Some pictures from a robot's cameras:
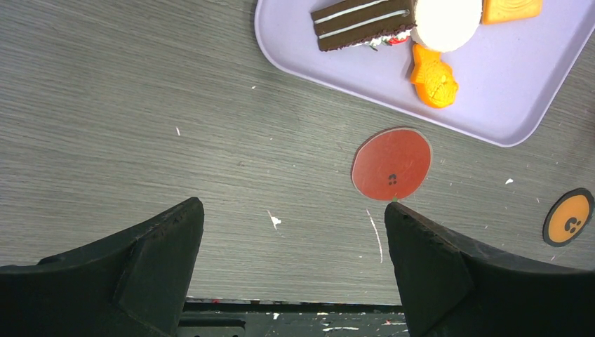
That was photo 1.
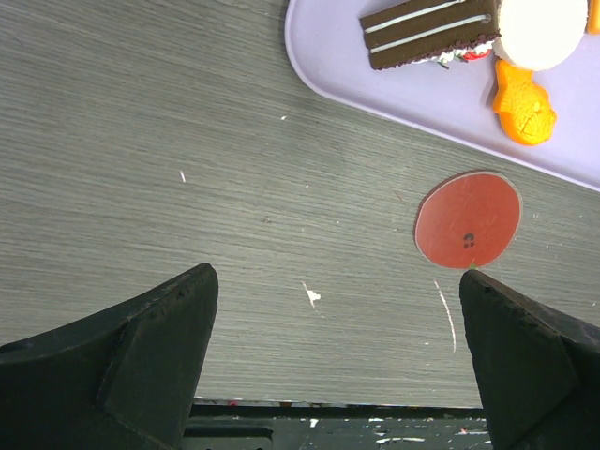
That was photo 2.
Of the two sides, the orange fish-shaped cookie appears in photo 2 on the right.
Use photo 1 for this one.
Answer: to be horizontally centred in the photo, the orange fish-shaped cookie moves left.
